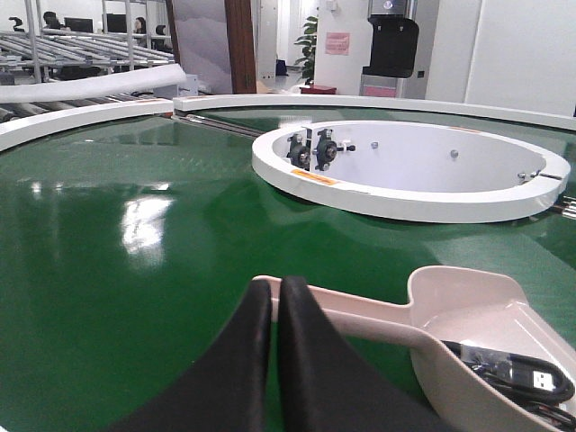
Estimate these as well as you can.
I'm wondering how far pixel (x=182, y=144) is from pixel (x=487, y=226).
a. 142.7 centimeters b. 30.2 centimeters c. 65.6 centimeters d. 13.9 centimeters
c
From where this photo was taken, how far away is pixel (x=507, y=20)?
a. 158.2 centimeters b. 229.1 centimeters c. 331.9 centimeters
c
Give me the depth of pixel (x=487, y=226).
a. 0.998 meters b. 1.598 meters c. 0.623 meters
c
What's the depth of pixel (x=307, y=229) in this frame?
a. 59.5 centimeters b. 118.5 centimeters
a
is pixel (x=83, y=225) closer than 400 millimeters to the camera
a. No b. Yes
a
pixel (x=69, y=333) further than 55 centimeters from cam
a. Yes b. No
b
